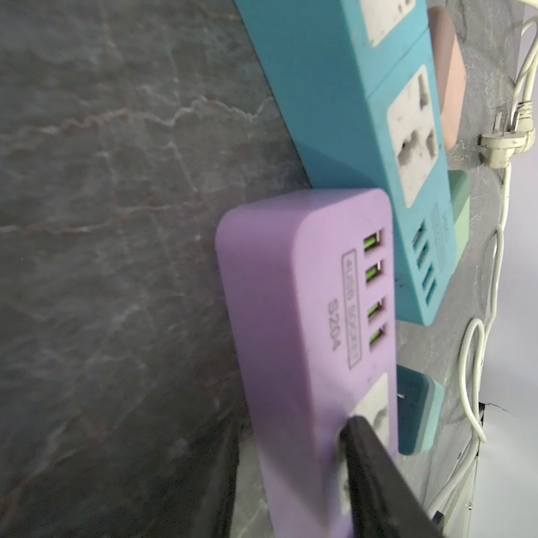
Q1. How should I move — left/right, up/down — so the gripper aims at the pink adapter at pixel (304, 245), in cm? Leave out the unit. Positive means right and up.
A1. +0.6, +6.0

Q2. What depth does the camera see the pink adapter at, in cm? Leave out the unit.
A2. 7.1

